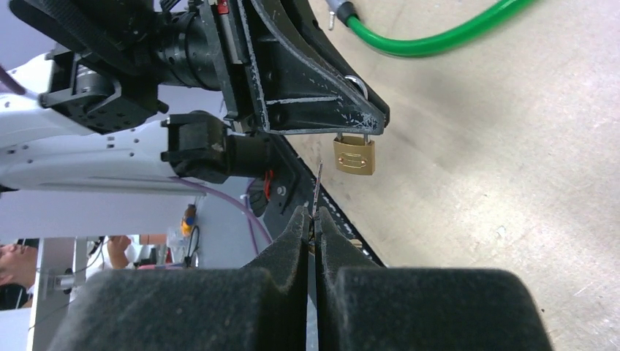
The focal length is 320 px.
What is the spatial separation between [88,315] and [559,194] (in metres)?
0.226

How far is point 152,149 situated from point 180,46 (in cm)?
21.1

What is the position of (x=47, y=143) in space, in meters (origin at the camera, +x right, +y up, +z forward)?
(-0.310, 0.043, 0.362)

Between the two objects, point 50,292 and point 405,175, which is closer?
point 405,175

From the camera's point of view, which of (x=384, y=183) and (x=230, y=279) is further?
(x=384, y=183)

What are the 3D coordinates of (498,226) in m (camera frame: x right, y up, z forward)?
(0.124, -0.031, 0.213)

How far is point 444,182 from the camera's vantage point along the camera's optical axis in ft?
0.818

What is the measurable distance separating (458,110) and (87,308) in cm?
25.7

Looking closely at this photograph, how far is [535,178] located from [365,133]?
0.357 ft

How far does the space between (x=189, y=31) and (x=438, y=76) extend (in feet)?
0.628

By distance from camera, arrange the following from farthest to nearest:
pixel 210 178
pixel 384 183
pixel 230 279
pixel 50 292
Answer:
pixel 50 292
pixel 210 178
pixel 384 183
pixel 230 279

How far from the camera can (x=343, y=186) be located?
1.162 feet

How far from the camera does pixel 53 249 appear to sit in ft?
3.372

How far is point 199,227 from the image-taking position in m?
0.830

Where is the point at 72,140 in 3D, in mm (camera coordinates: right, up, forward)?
(-288, 47, 370)

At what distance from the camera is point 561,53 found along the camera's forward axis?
7.37 inches

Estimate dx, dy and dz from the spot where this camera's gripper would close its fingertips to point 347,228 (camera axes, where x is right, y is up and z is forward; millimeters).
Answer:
(36, -36, 192)

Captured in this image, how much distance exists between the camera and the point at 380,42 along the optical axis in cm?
30.2

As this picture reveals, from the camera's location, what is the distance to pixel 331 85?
0.198 meters

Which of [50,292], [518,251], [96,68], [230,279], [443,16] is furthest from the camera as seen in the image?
[50,292]

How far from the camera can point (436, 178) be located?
0.839 ft

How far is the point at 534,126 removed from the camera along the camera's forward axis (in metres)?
0.198

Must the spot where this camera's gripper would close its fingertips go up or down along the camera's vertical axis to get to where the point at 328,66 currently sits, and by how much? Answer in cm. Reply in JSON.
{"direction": "up", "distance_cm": 8.5}

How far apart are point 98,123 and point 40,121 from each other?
50 mm

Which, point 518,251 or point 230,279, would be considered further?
point 518,251

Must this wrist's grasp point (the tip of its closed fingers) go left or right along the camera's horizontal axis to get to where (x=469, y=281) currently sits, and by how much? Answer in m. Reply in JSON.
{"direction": "right", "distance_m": 0.018}

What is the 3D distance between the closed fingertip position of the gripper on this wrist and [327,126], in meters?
0.084
